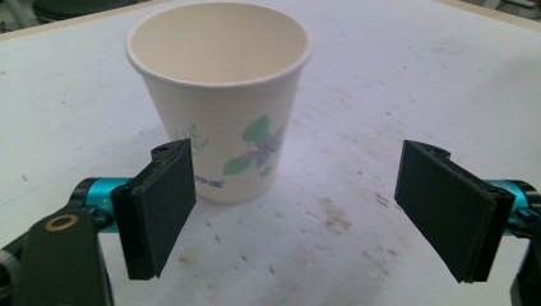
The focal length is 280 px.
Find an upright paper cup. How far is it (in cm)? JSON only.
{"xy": [220, 96], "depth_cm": 8.8}
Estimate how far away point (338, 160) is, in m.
0.175
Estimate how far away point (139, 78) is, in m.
0.228
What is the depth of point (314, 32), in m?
0.306
